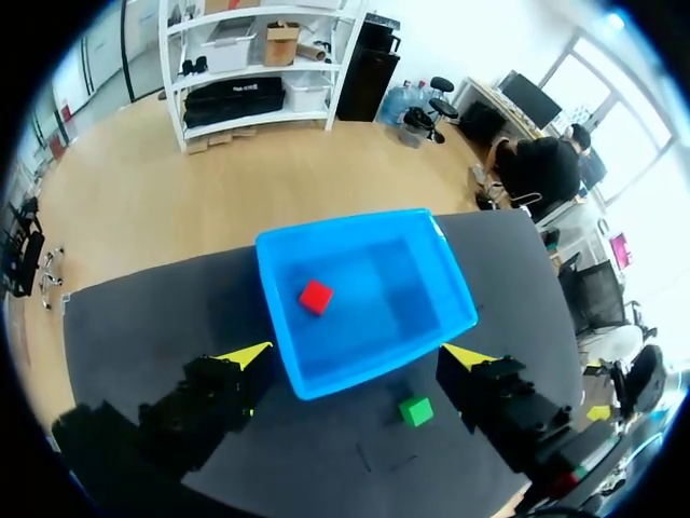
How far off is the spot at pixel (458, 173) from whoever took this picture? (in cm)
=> 176.5 centimeters.
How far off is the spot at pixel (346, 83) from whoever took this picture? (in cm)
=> 129.3 centimeters.
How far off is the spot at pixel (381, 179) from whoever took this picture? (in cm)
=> 143.6 centimeters.
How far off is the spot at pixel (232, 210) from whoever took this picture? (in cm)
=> 106.7 centimeters.
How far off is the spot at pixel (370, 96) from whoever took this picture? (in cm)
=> 144.0 centimeters.
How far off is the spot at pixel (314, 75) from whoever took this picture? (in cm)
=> 123.9 centimeters.
